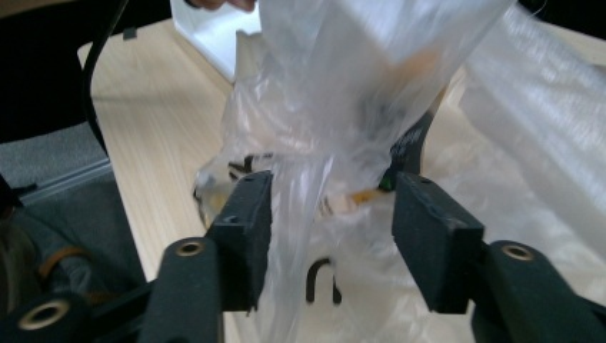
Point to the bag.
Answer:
(300, 215)

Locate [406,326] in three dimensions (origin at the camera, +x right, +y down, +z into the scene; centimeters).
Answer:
(6.4, 9.5, 18.9)

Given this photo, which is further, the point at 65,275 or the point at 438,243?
the point at 65,275

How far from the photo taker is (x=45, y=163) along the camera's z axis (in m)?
1.26

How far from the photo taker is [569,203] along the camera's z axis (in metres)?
0.25

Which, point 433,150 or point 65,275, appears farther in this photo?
point 65,275

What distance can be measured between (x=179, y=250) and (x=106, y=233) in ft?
1.26

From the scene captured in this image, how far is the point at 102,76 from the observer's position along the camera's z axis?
440 millimetres

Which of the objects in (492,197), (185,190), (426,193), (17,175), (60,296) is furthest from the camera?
(17,175)

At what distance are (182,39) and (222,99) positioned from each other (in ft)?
0.65

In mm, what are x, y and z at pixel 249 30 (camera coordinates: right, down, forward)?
(-86, -227, 501)

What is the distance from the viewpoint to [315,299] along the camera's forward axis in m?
0.21

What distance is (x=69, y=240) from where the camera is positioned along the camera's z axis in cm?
36.0

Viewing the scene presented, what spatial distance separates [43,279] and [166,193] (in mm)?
185

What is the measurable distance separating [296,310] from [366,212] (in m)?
0.09

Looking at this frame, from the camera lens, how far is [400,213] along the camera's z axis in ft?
0.32

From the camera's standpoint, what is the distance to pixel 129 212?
0.27 meters

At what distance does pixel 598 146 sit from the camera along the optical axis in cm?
28.0
